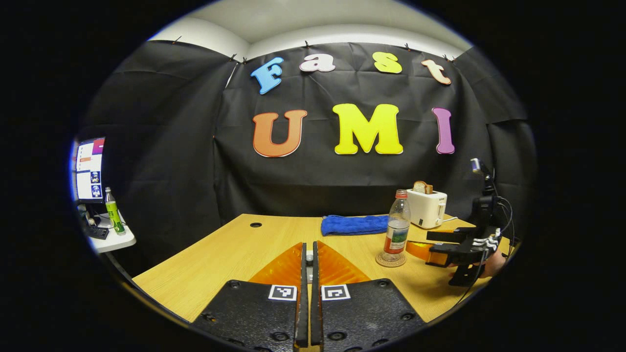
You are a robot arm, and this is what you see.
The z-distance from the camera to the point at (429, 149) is 63.5 cm.
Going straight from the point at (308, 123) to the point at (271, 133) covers 20.4 cm.
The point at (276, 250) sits 43.1 cm from the camera.
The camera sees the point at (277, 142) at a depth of 77.5 cm.
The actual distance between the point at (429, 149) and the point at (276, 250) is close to 87.0 cm.
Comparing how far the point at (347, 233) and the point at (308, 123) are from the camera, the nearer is the point at (347, 233).
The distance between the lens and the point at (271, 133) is 78.2 cm.
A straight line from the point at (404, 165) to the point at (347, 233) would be 46.2 cm long.
